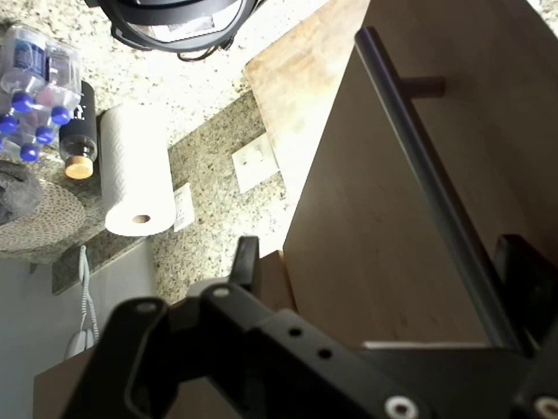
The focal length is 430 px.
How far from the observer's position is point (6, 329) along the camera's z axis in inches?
61.41

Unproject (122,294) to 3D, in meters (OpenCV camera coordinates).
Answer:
(-0.433, 0.238, 1.209)

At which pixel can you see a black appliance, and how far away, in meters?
(173, 23), 0.589 meters

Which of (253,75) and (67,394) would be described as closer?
(67,394)

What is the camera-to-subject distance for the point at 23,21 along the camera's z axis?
81.5cm

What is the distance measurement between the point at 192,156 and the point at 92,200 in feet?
0.958

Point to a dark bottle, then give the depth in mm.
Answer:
(79, 128), 917 mm

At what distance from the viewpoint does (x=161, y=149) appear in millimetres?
1071

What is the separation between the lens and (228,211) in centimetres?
104.5

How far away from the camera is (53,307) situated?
55.80 inches

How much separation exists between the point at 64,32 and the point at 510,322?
95.3 centimetres

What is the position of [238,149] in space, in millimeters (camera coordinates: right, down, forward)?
(-103, -152, 1083)

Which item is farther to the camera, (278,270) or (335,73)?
(335,73)

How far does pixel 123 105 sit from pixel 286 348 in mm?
1082

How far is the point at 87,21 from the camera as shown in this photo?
0.847 metres

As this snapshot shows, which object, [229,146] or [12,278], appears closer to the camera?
[229,146]

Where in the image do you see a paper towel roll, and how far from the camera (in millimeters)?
(136,169), 992 millimeters

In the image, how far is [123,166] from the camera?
3.258 feet

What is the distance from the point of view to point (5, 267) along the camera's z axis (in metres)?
1.693

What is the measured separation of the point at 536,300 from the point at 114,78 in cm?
101.6
